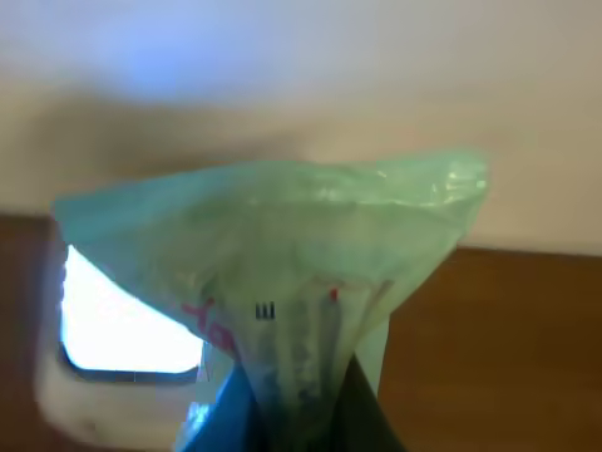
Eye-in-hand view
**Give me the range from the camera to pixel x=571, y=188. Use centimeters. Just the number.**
22.5

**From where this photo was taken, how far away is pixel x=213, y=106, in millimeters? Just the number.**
206

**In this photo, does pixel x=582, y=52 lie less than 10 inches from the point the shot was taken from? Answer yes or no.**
Yes.

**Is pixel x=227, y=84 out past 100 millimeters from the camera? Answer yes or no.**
Yes.

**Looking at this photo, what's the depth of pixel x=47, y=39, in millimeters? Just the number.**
183

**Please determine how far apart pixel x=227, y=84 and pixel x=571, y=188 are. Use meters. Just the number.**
0.192

